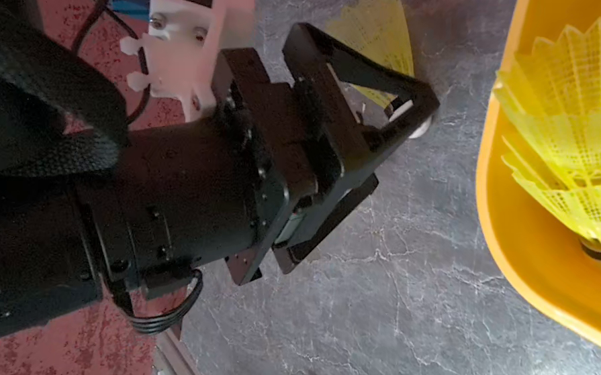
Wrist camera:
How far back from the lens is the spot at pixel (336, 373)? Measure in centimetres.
That's 36.7 centimetres.

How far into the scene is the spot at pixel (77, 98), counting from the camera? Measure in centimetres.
The spot at pixel (77, 98) sits about 14.9 centimetres away.

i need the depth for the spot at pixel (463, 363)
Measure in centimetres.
I'd estimate 26.3 centimetres.

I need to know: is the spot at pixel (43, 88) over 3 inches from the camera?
Yes.

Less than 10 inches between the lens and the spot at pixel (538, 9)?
Yes.

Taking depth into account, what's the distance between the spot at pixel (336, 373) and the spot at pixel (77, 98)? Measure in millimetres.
About 287 millimetres apart.

